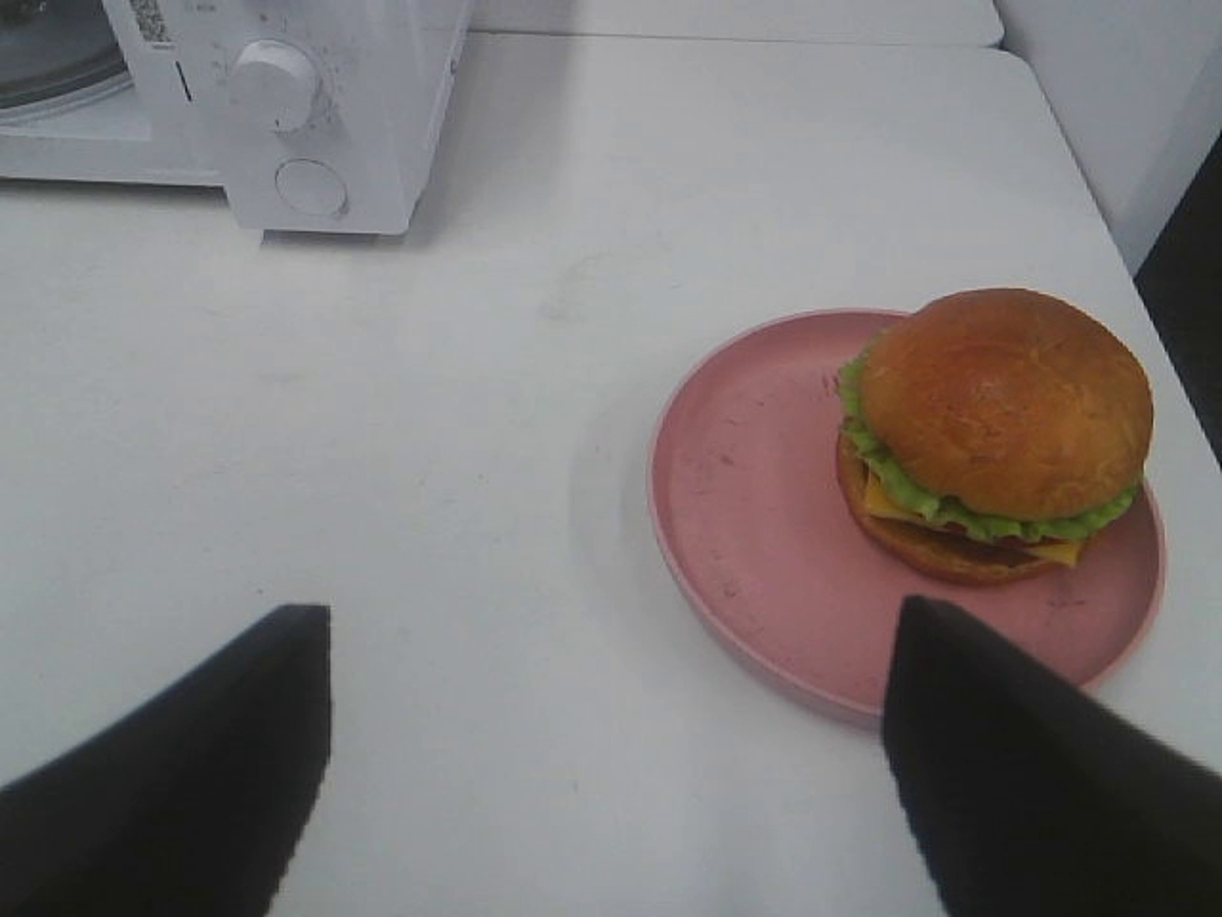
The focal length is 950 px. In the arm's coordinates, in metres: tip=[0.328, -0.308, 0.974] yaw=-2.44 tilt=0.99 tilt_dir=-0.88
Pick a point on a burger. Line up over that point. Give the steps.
Burger: pixel (999, 425)
Where the gripper would land: below the image
Gap right in the image: about 0.142 m
Gap up in the image: about 0.148 m
Image right, in the arm's axes = (cos(yaw), sin(yaw)) = (cos(-2.44), sin(-2.44)) = (-0.764, -0.645)
Image up, in the arm's axes = (-sin(yaw), cos(yaw)) = (0.645, -0.764)
Move = gap right * image right + gap up * image up = 0.142 * (-0.764, -0.645) + 0.148 * (0.645, -0.764) = (-0.013, -0.205) m
Target = tip + move = (0.328, -0.308) + (-0.013, -0.205) = (0.315, -0.513) m
Distance to move = sqrt((-0.013)^2 + (-0.205)^2) = 0.205 m
Lined up already (within 0.02 m)? 0.205 >= 0.02, so no
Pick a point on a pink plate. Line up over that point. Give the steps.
Pink plate: pixel (770, 558)
Where the gripper would land: below the image
Gap right in the image: about 0.078 m
Gap up in the image: about 0.145 m
Image right, in the arm's axes = (cos(yaw), sin(yaw)) = (cos(-2.44), sin(-2.44)) = (-0.764, -0.645)
Image up, in the arm's axes = (-sin(yaw), cos(yaw)) = (0.645, -0.764)
Move = gap right * image right + gap up * image up = 0.078 * (-0.764, -0.645) + 0.145 * (0.645, -0.764) = (0.034, -0.161) m
Target = tip + move = (0.328, -0.308) + (0.034, -0.161) = (0.362, -0.469) m
Distance to move = sqrt(0.034^2 + (-0.161)^2) = 0.165 m
Lined up already (within 0.02 m)? 0.165 >= 0.02, so no
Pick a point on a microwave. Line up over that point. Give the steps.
Microwave: pixel (302, 106)
Where the gripper would land: below the image
Gap right in the image: about -0.132 m
Gap up in the image: about 0.330 m
Image right, in the arm's axes = (cos(yaw), sin(yaw)) = (cos(-2.44), sin(-2.44)) = (-0.764, -0.645)
Image up, in the arm's axes = (-sin(yaw), cos(yaw)) = (0.645, -0.764)
Move = gap right * image right + gap up * image up = -0.132 * (-0.764, -0.645) + 0.330 * (0.645, -0.764) = (0.314, -0.167) m
Target = tip + move = (0.328, -0.308) + (0.314, -0.167) = (0.642, -0.475) m
Distance to move = sqrt(0.314^2 + (-0.167)^2) = 0.356 m
Lined up already (within 0.02 m)? 0.356 >= 0.02, so no
